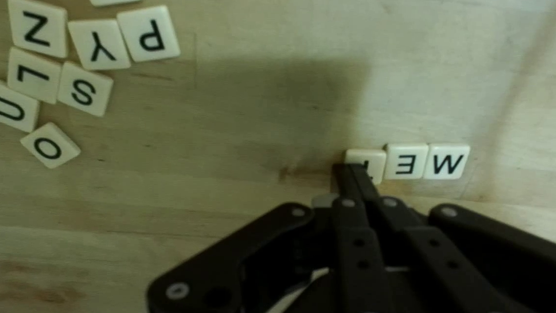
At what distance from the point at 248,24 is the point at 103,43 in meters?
0.055

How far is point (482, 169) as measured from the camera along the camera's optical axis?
0.174 metres

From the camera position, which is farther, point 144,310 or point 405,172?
point 405,172

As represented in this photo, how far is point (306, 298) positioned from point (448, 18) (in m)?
0.114

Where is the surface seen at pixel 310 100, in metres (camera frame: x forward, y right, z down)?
(0.153, 0.014, -0.024)

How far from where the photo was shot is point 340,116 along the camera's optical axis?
15.8cm

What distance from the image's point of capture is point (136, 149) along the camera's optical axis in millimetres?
168

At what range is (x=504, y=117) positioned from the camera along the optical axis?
157 millimetres

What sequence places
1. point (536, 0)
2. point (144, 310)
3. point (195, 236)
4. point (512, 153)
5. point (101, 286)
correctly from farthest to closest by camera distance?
point (101, 286)
point (195, 236)
point (512, 153)
point (536, 0)
point (144, 310)

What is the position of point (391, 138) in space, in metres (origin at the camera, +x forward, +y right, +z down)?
(0.164, 0.052, -0.008)

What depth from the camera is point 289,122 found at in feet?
0.525

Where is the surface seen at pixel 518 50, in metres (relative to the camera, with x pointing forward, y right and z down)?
(0.140, 0.095, -0.042)

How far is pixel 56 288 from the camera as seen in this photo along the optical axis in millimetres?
229

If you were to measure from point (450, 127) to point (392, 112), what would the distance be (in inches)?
1.11

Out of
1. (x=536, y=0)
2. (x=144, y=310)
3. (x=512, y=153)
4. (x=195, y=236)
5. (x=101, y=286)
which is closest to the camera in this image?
(x=144, y=310)

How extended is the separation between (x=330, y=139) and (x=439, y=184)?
0.063 metres

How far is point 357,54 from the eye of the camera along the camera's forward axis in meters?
0.142

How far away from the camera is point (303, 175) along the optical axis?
0.177 metres

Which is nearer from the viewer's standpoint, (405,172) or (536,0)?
(536,0)

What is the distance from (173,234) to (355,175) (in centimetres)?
10.9

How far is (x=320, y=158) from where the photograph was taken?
171 millimetres

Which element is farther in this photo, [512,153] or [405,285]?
[512,153]

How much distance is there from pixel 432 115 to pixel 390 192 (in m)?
0.046
